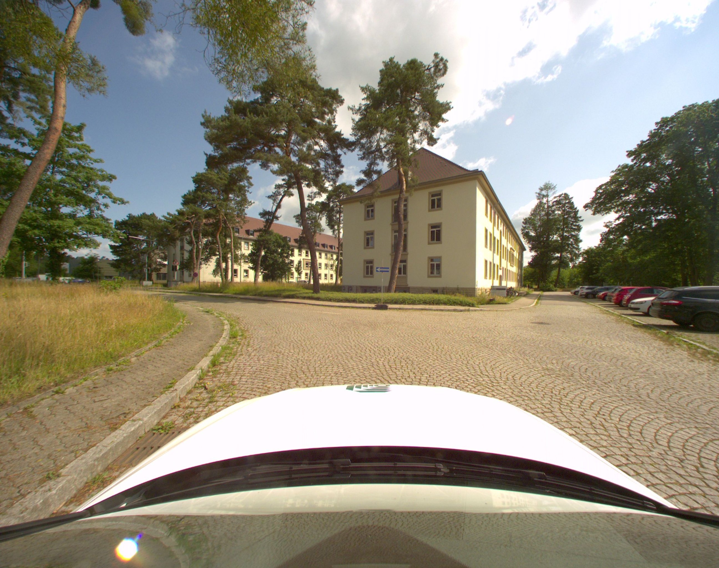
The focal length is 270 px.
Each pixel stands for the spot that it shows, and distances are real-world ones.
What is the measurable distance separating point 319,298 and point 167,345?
14.2 metres

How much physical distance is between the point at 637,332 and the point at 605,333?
140 centimetres

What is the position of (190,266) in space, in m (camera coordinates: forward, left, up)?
(37.60, 24.38, 2.23)

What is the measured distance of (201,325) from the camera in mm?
8576

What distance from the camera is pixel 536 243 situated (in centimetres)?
7020

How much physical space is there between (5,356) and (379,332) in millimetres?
6907

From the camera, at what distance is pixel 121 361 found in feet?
15.0

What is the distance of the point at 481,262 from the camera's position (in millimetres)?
26125

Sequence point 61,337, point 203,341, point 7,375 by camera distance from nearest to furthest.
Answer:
point 7,375 → point 61,337 → point 203,341

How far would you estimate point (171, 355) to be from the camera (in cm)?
520

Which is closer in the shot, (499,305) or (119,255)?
(499,305)

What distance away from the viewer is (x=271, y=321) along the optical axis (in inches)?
403

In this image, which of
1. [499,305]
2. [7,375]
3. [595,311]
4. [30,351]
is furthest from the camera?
[499,305]

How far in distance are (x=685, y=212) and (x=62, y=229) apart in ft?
209

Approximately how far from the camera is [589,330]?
8.97m

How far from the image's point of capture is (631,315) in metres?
13.8

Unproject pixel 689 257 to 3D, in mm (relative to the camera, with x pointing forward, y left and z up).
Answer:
(34306, -41439, 3185)

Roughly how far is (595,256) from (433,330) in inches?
3421

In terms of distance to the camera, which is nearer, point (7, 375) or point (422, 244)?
point (7, 375)

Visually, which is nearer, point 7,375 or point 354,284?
point 7,375

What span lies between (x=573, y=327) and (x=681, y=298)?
3962 millimetres

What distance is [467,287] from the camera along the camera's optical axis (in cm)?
2674

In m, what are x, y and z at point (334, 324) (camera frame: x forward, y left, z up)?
(9.79, 1.08, -1.49)
